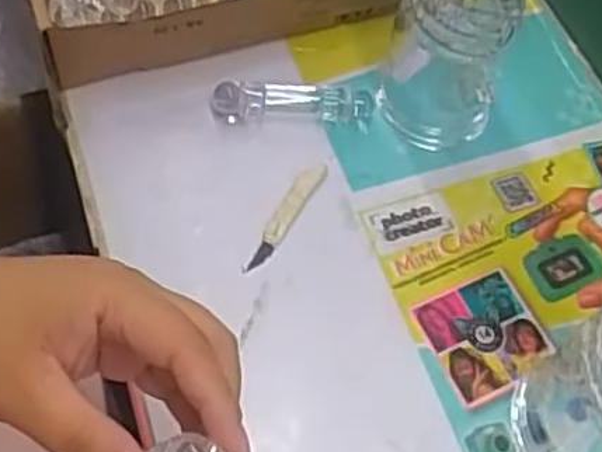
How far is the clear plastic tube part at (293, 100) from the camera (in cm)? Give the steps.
Opposite edges: (210, 102), (374, 102)
Actual size across the view ≈ 10.2 cm
Apparent size = 374 - 210 = 164 px
Focal length ≈ 810 px
Distance = focal length * actual size / apparent size = 810 * 10.2 / 164 = 50.4 cm
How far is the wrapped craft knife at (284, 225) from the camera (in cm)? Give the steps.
Opposite edges: (320, 164), (245, 272)
Actual size across the view ≈ 7.6 cm
Apparent size = sqrt((320 - 245)^2 + (272 - 164)^2) = 131 px
Distance = focal length * actual size / apparent size = 810 * 7.6 / 131 = 47.0 cm
